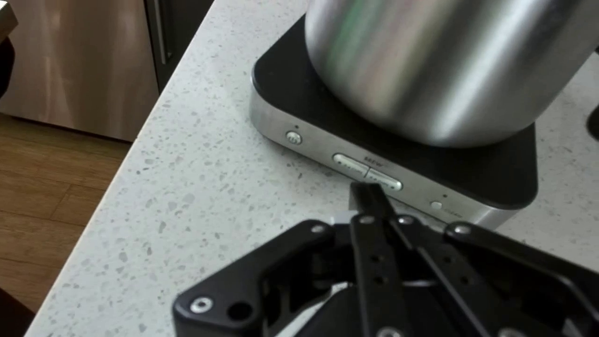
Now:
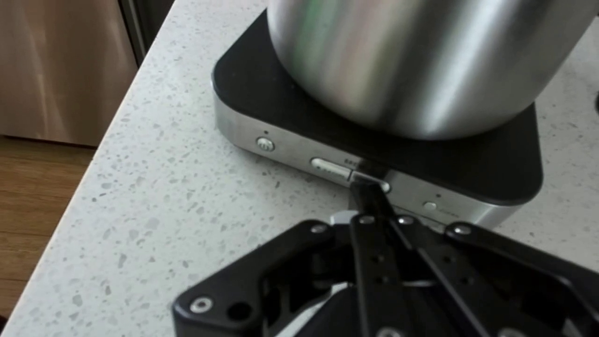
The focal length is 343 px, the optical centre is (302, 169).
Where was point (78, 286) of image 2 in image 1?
[124, 245]
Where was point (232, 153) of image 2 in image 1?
[261, 144]
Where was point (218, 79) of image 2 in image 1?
[257, 76]
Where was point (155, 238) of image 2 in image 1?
[191, 211]
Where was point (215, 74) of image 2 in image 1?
[255, 71]
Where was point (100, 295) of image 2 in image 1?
[142, 254]
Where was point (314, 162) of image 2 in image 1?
[336, 157]
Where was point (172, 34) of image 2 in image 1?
[210, 33]
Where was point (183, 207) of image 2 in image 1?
[216, 187]
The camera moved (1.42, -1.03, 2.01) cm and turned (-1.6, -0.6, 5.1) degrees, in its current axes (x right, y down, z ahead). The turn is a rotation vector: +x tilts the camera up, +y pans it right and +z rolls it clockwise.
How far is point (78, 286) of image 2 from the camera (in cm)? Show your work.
Match in image 1: (124, 245)
Lens distortion: small
With the camera's turn undone = (124, 245) rotated by (1.6, 0.6, -5.1) degrees = (137, 250)
Parallax in x = 137 - 78 = 59 px
Pixels from centre = 137 - 302 = -165 px
Depth = (focal length · move right - pixels from centre · move ahead) / parallax = (343 · 1.42 - (-165) · 2.01) / 59 = (487.06 - (-331.65)) / 59 = 818.71 / 59 = 13.9 cm
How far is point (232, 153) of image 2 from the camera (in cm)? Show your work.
Match in image 1: (261, 144)
Lens distortion: small
With the camera's turn undone = (261, 144) rotated by (1.6, 0.6, -5.1) degrees = (262, 138)
Parallax in x = 262 - 232 = 30 px
Pixels from centre = 262 - 302 = -40 px
Depth = (focal length · move right - pixels from centre · move ahead) / parallax = (343 · 1.42 - (-40) · 2.01) / 30 = (487.06 - (-80.4)) / 30 = 567.46 / 30 = 18.9 cm
